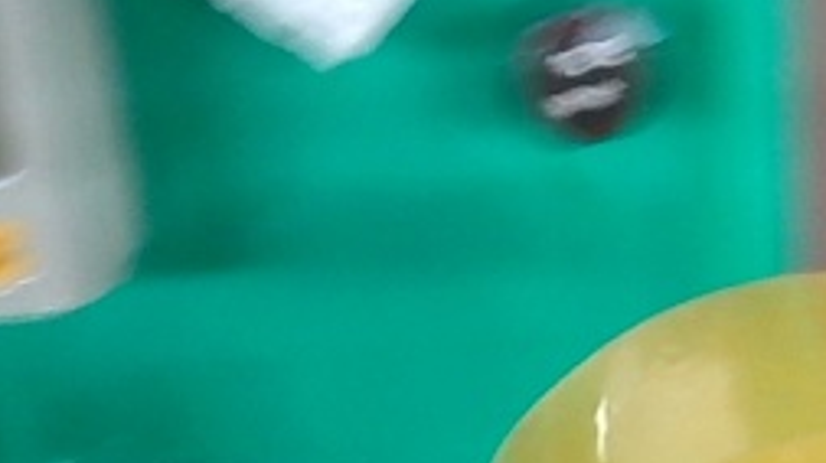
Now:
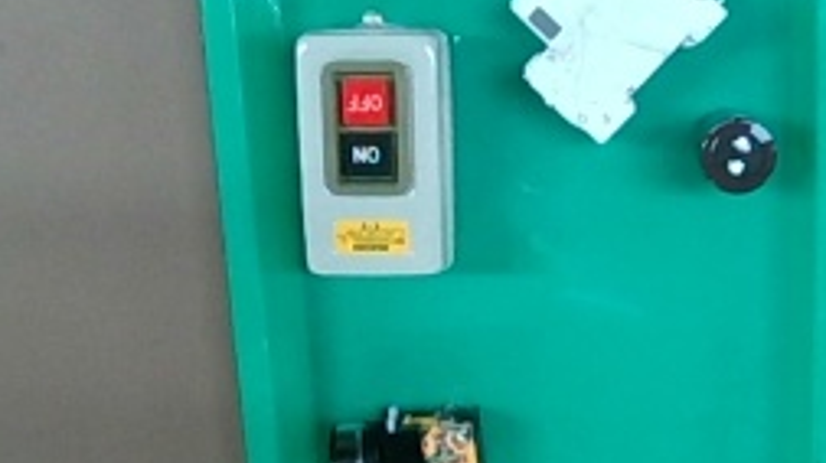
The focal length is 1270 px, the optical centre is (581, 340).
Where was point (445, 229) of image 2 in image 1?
[101, 223]
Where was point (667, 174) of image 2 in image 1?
[486, 99]
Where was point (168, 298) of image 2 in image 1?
out of view
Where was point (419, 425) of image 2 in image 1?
out of view
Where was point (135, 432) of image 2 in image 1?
out of view
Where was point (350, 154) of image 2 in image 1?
out of view
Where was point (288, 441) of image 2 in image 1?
out of view
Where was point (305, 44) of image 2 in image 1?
out of view
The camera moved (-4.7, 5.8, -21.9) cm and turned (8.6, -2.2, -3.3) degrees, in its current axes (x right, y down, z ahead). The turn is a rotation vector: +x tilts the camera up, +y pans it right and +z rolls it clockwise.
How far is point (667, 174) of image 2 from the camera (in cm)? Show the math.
Same point in image 1: (486, 99)
Lens distortion: small
Corrected for the turn = (486, 99) rotated by (-8.6, 2.2, 3.3) degrees = (545, 289)
Parallax in x = 545 - 667 = -122 px
Pixels from centre = 545 - 581 = -36 px
Depth = (focal length * move right - pixels from centre * move ahead) / parallax = (1270 * (-4.7) - (-36) * (-21.9)) / (-122) = (-5969 - 788.4) / (-122) = -6757.4 / (-122) = 55.4 cm
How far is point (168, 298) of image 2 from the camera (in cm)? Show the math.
Same point in image 1: out of view, so can't triangulate
Depth by eye ≈ 57.1 cm
